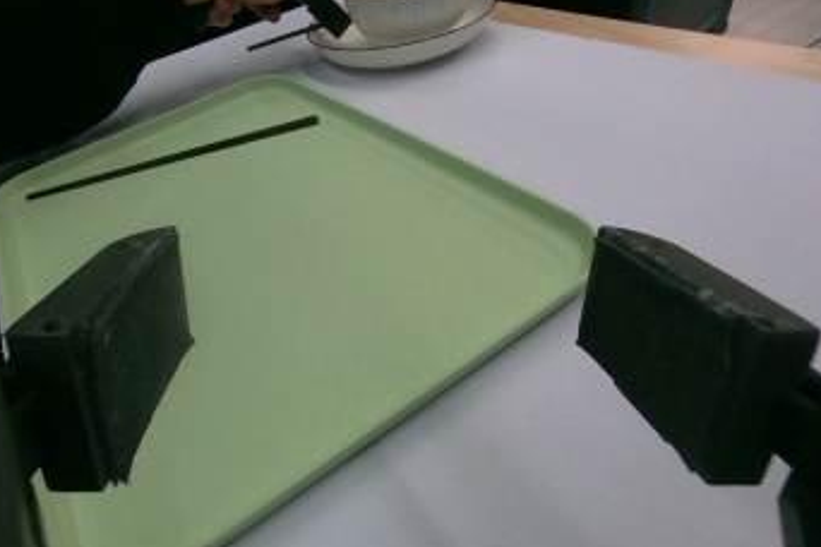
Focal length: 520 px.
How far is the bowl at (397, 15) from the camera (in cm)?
44.8
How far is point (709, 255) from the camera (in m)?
0.237
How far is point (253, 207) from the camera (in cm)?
33.8
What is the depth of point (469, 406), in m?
0.204
